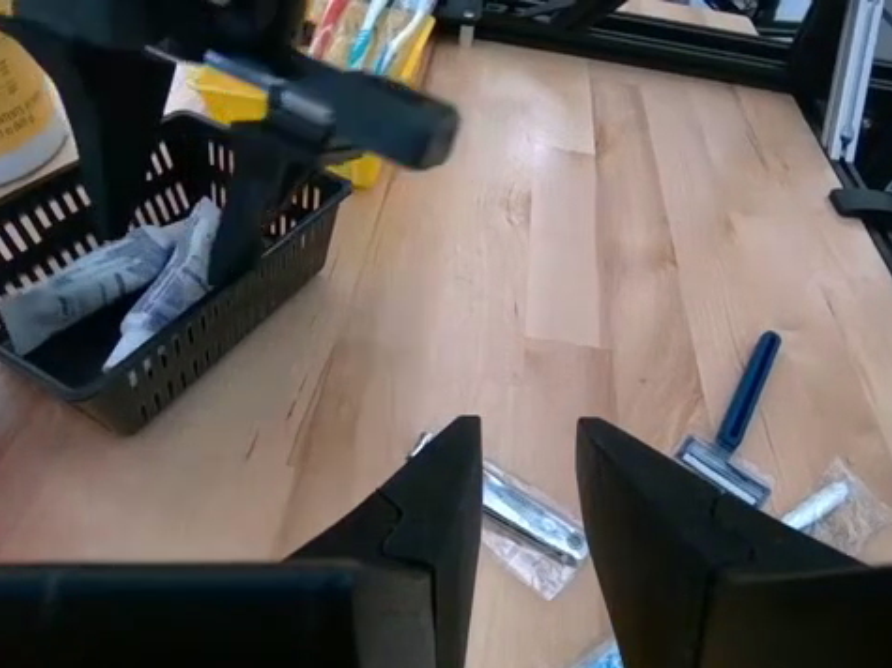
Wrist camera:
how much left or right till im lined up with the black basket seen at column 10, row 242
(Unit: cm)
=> Just about 20.8 cm left.
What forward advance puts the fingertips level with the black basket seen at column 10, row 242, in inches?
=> 6.1 in forward.
